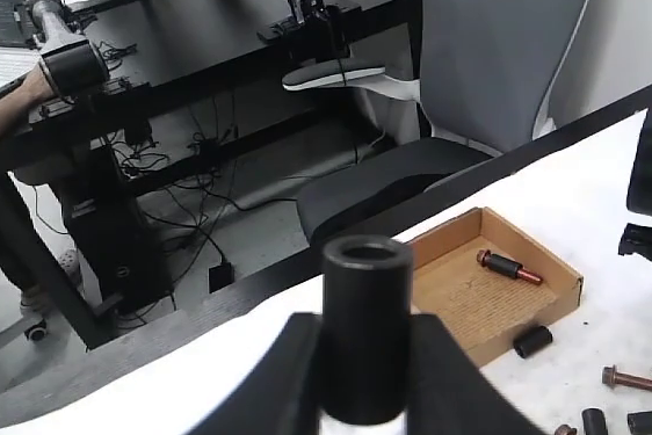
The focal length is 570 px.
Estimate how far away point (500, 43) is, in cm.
109.9
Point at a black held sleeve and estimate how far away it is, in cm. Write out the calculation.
Pixel: (366, 282)
Endpoints: (361, 425), (367, 235)
Apparent span = √((367 - 361)² + (425 - 235)²) = 190 px
Actual span ≈ 3.8 cm
Distance = focal length × actual span / apparent span = 570 × 3.8 / 190 = 11.4 cm
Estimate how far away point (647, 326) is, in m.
0.543
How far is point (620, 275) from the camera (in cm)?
59.9
